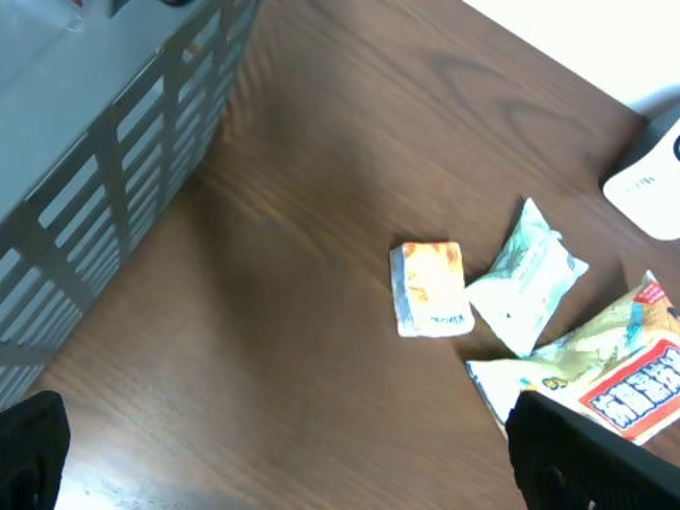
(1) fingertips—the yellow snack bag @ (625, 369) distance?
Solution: 356 millimetres from the fingertips.
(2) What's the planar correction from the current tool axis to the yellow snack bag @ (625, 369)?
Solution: Shift 255 millimetres to the right and 152 millimetres down.
